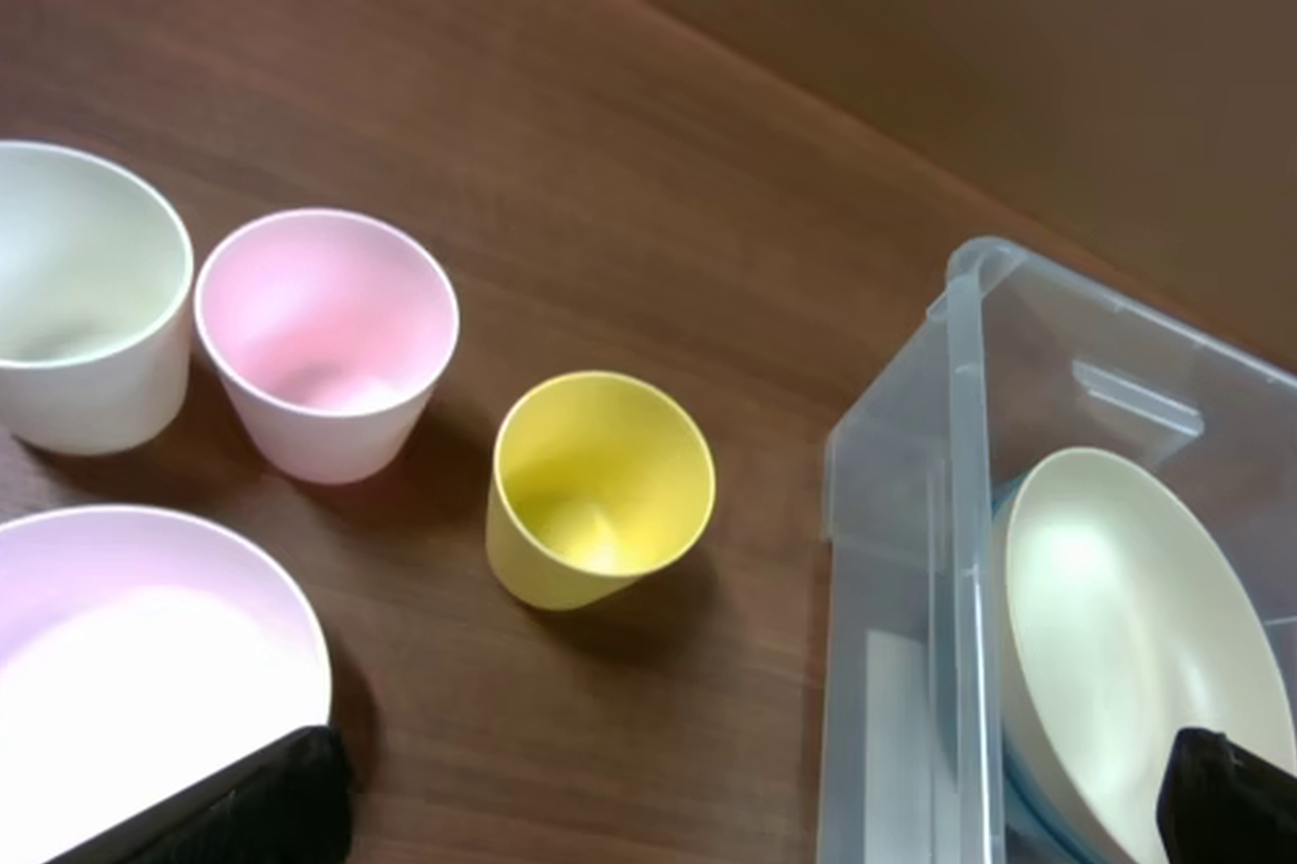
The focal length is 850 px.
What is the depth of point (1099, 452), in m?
0.414
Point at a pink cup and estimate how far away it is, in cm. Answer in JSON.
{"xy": [327, 301], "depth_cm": 31.1}
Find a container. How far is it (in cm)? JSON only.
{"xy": [1039, 366], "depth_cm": 40.4}
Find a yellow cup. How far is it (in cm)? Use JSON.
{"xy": [598, 505], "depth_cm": 36.2}
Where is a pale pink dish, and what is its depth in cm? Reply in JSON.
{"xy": [129, 664], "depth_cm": 27.3}
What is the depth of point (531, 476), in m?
0.342
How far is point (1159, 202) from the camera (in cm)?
58.4
